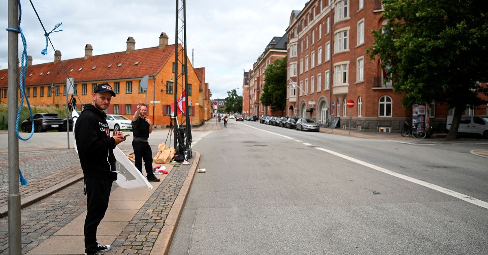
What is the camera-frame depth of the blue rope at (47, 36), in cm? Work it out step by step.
Opposite edges: (61, 22), (41, 53)
Real size across the line of sight: about 38.1 cm
Size in the image = sqrt((61 - 41)^2 + (53 - 22)^2) = 37 px
Focal length: about 350 px
Distance from the camera = focal length * real size / size in the image = 350 * 38.1 / 37 = 360.4 cm
